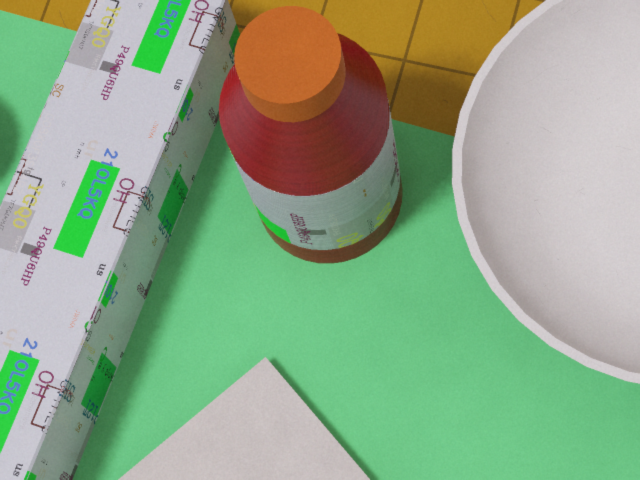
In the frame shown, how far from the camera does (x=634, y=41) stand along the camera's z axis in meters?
0.51

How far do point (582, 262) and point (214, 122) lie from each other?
0.452 ft

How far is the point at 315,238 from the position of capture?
48.8 cm

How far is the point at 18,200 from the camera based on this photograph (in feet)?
1.60

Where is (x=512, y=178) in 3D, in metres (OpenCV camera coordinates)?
(0.064, -0.020, 0.500)

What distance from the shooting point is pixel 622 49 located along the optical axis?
1.671 feet

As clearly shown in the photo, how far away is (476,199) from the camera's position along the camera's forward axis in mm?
483

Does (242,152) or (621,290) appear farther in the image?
(621,290)

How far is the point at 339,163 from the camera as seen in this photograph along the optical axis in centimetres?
43.8

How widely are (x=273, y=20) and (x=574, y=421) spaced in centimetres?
16.7

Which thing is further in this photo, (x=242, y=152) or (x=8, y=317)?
(x=8, y=317)

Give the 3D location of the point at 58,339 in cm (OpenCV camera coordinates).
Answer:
(-8.2, 3.1, 47.0)

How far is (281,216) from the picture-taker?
0.47 m

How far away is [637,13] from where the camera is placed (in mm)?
503

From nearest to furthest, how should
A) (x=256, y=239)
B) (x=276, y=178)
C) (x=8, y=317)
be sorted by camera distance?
(x=276, y=178)
(x=8, y=317)
(x=256, y=239)

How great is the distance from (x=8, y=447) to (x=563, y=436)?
17.6 cm

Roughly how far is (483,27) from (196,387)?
16.4 centimetres

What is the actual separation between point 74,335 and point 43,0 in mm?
153

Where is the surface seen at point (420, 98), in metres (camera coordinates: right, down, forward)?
(0.036, -0.050, 0.531)

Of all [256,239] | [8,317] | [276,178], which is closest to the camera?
[276,178]

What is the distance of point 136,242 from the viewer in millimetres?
489

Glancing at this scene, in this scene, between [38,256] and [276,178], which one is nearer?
[276,178]
